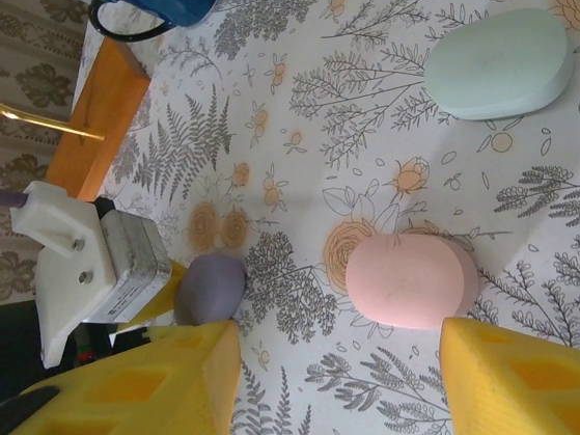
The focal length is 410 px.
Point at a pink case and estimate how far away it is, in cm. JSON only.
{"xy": [413, 279], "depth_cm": 17.2}
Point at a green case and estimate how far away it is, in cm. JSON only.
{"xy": [498, 63], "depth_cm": 16.4}
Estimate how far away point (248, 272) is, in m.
0.277
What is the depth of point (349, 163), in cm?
23.8
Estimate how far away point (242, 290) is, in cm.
27.3
